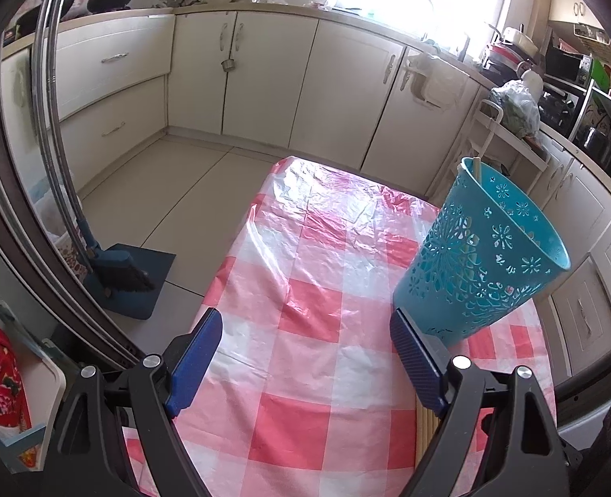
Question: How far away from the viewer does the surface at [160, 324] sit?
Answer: 0.569 m.

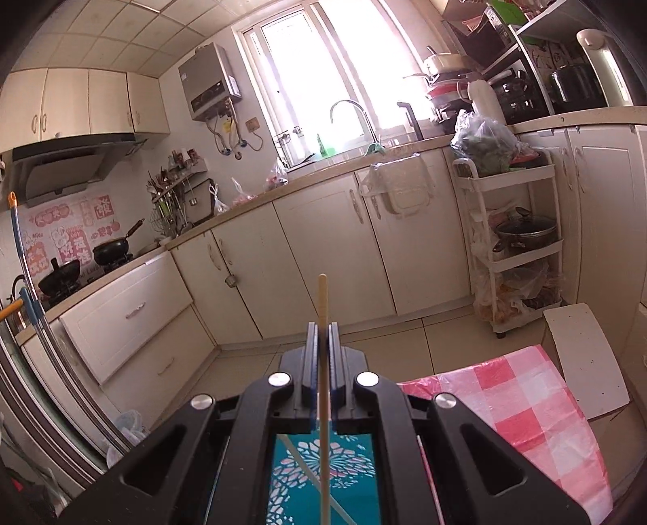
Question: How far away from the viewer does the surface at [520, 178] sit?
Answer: 0.557 m.

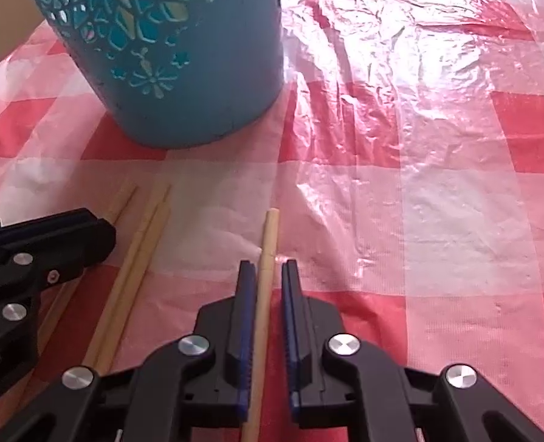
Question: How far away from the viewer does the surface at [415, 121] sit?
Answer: 0.163 m.

